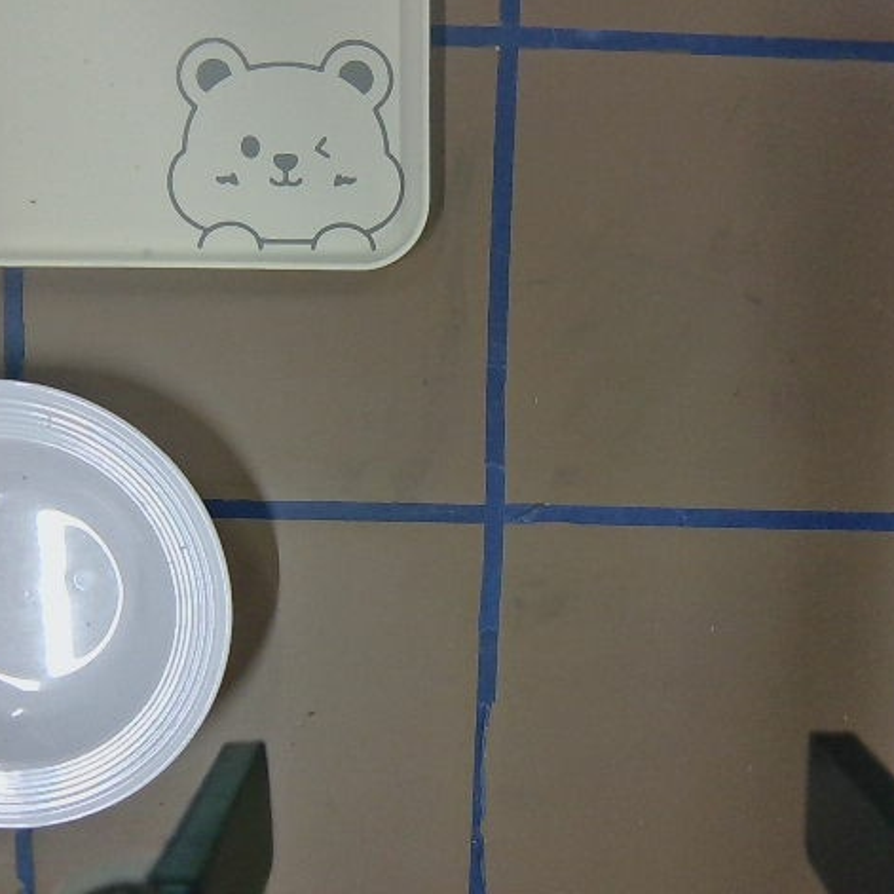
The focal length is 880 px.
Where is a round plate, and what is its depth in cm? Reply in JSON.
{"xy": [35, 598], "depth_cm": 45.4}
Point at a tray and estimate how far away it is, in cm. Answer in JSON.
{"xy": [48, 114], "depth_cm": 43.0}
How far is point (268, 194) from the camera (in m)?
0.44
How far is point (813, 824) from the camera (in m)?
0.14
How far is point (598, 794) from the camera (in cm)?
48.2
